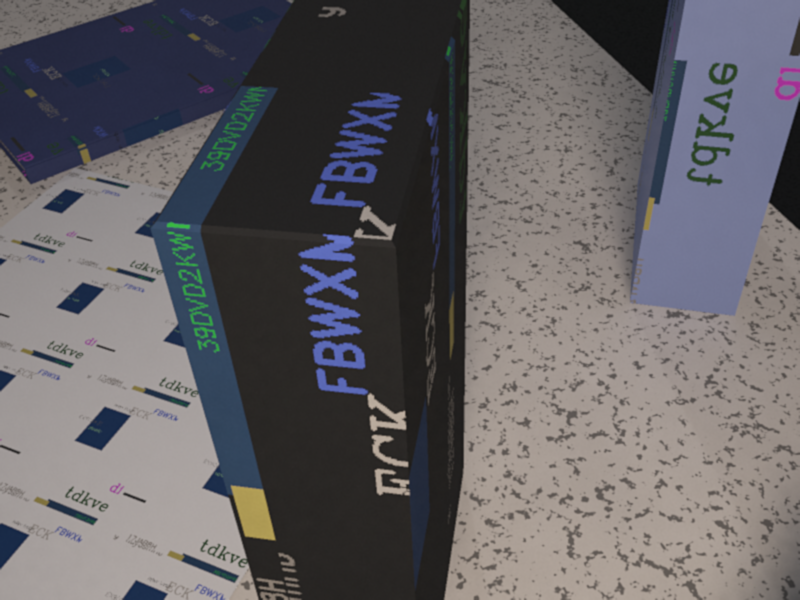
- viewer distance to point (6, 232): 42.6 centimetres.
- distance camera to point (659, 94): 35.3 centimetres.
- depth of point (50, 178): 46.1 centimetres.
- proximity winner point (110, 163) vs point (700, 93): Point (700, 93).
